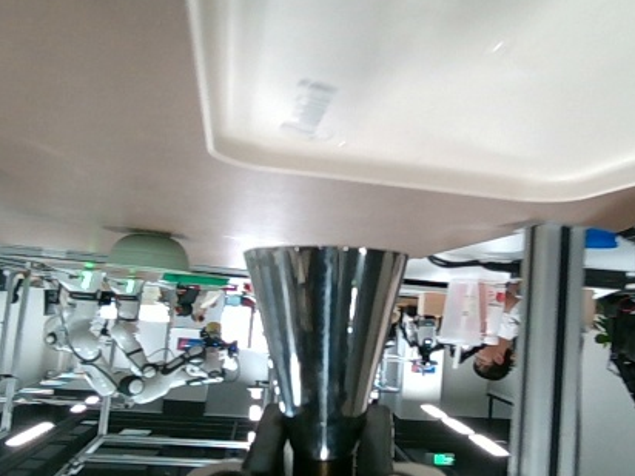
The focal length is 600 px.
Question: How far into the scene is the spot at (x=443, y=176), counting from the camera? Answer in a sentence.
Answer: Along the camera's viewing axis, the spot at (x=443, y=176) is 36 centimetres out.

Question: How far into the scene is the spot at (x=628, y=157), counting from the camera? Answer in a sentence.
Answer: Along the camera's viewing axis, the spot at (x=628, y=157) is 30 centimetres out.

Question: How far into the scene is the spot at (x=144, y=62), counting from the camera? Answer in a sentence.
Answer: Along the camera's viewing axis, the spot at (x=144, y=62) is 24 centimetres out.

Question: How far into the scene is the spot at (x=165, y=196), counting from the camera? Answer in a sentence.
Answer: Along the camera's viewing axis, the spot at (x=165, y=196) is 58 centimetres out.

Question: How far into the scene is the spot at (x=82, y=114), counting from the camera? Answer in a sentence.
Answer: Along the camera's viewing axis, the spot at (x=82, y=114) is 33 centimetres out.

Question: How far into the scene is the spot at (x=114, y=30), counting from the camera? Answer in a sentence.
Answer: Along the camera's viewing axis, the spot at (x=114, y=30) is 22 centimetres out.

Question: Say the depth of the spot at (x=383, y=268). Answer in a sentence.
Answer: The picture puts the spot at (x=383, y=268) at a depth of 14 centimetres.

